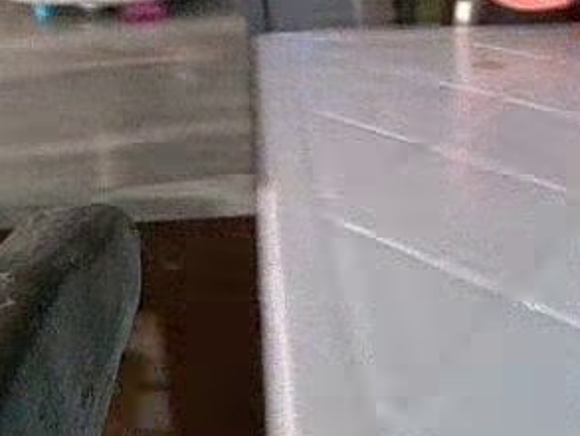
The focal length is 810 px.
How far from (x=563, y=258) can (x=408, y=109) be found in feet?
0.683

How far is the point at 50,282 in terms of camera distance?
7.6cm

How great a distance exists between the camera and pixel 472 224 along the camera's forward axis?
1.229 ft

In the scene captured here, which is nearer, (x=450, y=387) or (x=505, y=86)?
(x=450, y=387)

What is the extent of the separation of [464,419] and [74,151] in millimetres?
302

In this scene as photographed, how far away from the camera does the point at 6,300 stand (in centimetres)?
7.2

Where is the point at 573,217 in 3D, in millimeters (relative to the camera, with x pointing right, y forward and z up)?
(136, 379, 1)

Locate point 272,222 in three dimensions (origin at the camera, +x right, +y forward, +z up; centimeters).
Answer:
(-0.8, 38.7, -0.2)

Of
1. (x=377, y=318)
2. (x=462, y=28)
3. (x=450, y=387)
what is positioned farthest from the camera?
(x=462, y=28)

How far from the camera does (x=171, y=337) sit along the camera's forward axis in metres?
0.487

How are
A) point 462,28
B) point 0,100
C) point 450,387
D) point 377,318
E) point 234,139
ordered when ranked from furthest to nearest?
point 462,28 > point 0,100 > point 234,139 > point 377,318 > point 450,387

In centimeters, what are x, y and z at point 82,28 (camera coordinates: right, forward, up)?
(-18.8, 73.0, 17.2)

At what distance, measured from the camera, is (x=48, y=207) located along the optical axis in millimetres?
411

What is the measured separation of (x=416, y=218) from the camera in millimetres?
384

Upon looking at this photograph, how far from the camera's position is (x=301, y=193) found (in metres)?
0.416

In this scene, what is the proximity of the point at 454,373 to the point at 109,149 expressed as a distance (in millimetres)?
270

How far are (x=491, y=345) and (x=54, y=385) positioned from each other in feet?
0.779

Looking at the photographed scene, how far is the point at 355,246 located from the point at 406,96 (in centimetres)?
22.2

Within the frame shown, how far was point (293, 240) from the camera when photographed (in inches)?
14.51

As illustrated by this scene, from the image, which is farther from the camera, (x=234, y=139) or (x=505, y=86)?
(x=505, y=86)

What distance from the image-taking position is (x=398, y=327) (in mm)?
303

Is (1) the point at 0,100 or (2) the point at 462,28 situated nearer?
(1) the point at 0,100

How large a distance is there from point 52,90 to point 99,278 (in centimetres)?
51.6
